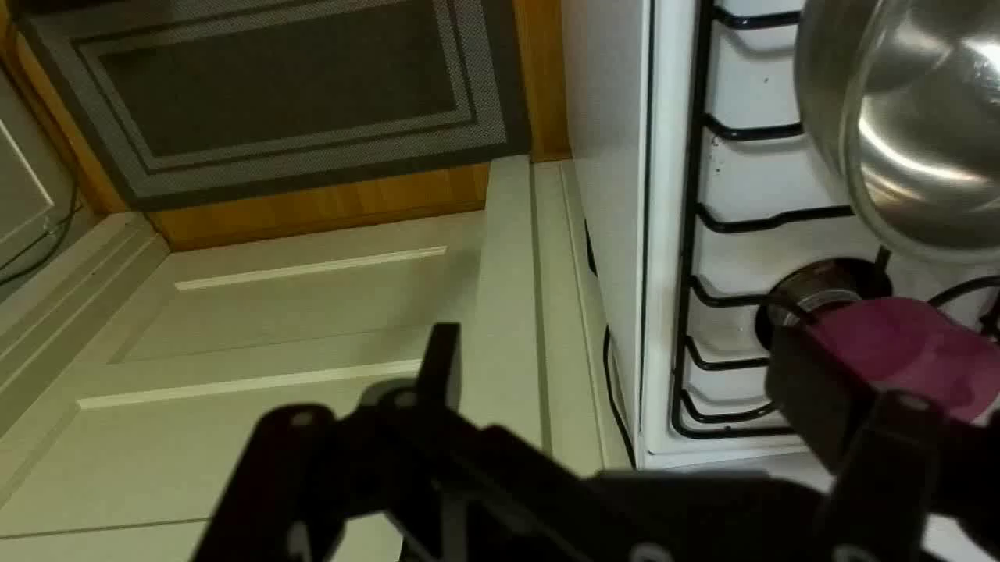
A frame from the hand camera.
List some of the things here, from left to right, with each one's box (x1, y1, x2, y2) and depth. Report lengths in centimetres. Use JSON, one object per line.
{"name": "white door", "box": [0, 212, 502, 562], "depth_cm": 93.1}
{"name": "white gas stove", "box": [564, 0, 998, 468], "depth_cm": 38.0}
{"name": "metal bowl", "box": [795, 0, 1000, 263], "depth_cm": 31.9}

